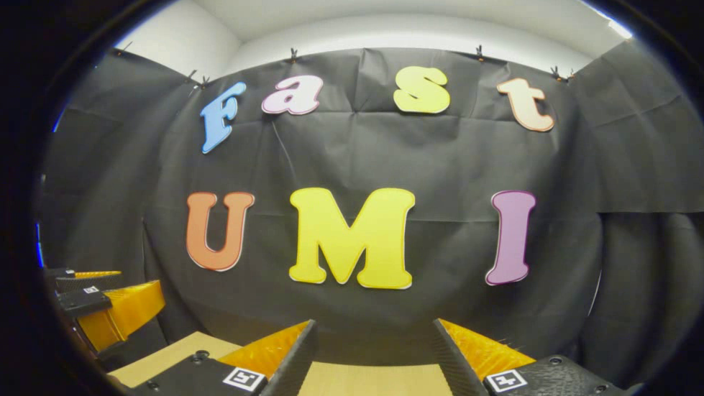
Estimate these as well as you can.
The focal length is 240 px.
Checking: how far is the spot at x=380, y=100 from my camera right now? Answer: 0.702 meters
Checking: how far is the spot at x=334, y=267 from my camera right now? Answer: 0.596 meters
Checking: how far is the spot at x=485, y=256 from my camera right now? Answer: 0.529 meters
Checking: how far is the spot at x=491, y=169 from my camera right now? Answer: 0.587 meters
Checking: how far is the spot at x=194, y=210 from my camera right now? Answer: 0.692 meters
